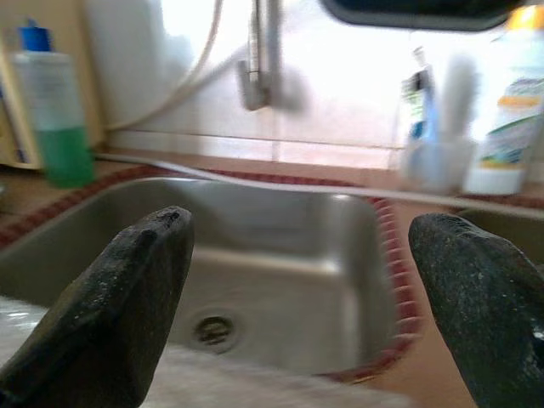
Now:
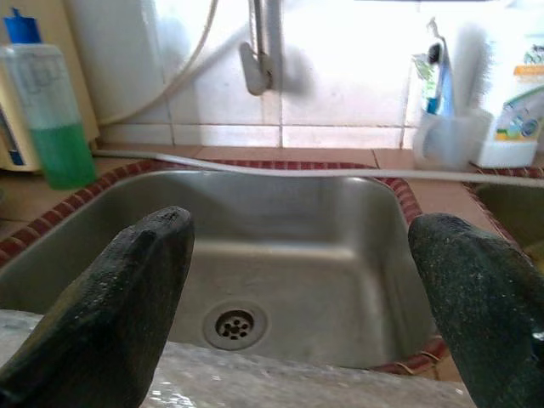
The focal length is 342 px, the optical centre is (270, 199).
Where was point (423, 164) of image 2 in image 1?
[409, 186]
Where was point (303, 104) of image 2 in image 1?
[298, 121]
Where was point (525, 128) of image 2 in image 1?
[511, 157]
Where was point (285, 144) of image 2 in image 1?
[279, 159]
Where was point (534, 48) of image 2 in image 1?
[519, 80]
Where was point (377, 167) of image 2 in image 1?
[366, 186]
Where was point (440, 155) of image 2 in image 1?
[425, 179]
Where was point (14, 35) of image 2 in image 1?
[27, 43]
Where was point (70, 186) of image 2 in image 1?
[70, 185]
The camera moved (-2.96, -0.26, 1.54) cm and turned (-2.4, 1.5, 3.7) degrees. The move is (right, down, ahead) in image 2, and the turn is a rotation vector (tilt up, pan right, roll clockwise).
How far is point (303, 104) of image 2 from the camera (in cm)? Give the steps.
Same point in image 1: (298, 121)
Lens distortion: small
Without the rotation = (298, 121) rotated by (2.4, -1.5, -3.7) degrees = (284, 105)
Parallax in x = 284 - 303 = -19 px
Pixels from centre = 284 - 270 = 14 px
Depth = (focal length · move right - pixels from centre · move ahead) / parallax = (342 · (-2.96) - 14 · 1.54) / (-19) = (-1012.32 - 21.56) / (-19) = -1033.88 / (-19) = 54.4 cm
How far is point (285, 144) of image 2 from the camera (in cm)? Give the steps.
Same point in image 1: (279, 159)
Lens distortion: small
Without the rotation = (279, 159) rotated by (2.4, -1.5, -3.7) degrees = (267, 144)
Parallax in x = 267 - 285 = -18 px
Pixels from centre = 267 - 270 = -3 px
Depth = (focal length · move right - pixels from centre · move ahead) / parallax = (342 · (-2.96) - (-3) · 1.54) / (-18) = (-1012.32 - (-4.62)) / (-18) = -1007.7 / (-18) = 56.0 cm
